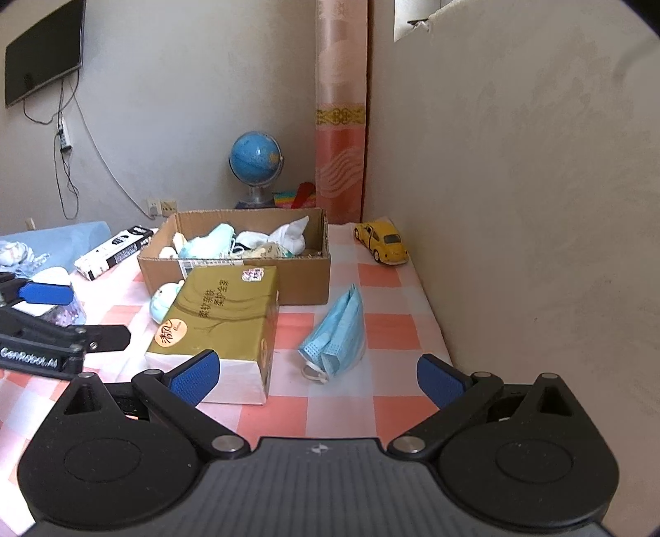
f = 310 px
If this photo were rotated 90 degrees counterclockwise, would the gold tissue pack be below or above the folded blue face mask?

below

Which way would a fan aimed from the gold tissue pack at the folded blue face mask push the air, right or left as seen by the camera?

right

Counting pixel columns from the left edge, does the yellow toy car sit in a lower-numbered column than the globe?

no

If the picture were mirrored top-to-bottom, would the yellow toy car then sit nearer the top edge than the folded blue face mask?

no

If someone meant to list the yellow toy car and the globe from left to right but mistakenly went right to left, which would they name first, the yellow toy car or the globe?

the yellow toy car

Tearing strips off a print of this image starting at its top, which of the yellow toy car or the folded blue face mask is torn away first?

the yellow toy car

